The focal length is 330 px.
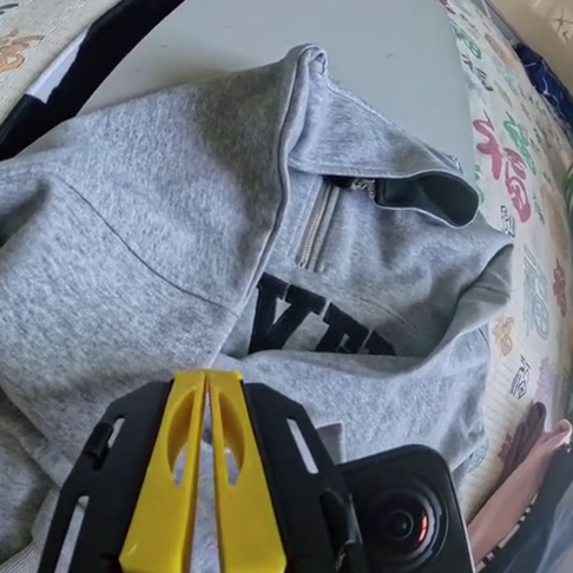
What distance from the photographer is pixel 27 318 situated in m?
0.155

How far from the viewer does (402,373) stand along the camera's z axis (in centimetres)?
28.5

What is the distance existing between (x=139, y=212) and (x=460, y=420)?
475 millimetres

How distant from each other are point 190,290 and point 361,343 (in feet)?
0.610

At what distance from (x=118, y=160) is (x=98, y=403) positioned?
0.676 ft

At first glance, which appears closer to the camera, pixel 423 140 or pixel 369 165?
pixel 369 165

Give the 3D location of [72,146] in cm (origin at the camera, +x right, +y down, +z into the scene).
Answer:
(-14.5, -11.0, 19.9)

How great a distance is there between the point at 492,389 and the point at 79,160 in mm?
640

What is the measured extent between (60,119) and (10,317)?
229 millimetres

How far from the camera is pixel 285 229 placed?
33.3cm

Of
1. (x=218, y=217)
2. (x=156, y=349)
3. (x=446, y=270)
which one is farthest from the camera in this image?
(x=446, y=270)

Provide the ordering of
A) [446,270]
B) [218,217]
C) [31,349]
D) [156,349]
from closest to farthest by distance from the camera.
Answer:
[31,349] → [156,349] → [218,217] → [446,270]

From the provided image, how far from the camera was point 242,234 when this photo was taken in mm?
305

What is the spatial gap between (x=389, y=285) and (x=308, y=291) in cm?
11.1

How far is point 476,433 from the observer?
0.427m

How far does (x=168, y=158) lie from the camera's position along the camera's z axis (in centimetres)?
29.1

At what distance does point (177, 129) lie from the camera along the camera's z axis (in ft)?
0.984

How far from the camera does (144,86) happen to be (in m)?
0.301

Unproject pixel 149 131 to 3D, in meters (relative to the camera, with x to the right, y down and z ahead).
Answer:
(-0.120, -0.153, 0.284)

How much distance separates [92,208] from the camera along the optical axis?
0.637ft

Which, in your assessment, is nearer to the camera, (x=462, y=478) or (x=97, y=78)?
(x=97, y=78)

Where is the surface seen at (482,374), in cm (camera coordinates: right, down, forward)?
(30.5, 11.4, 45.6)
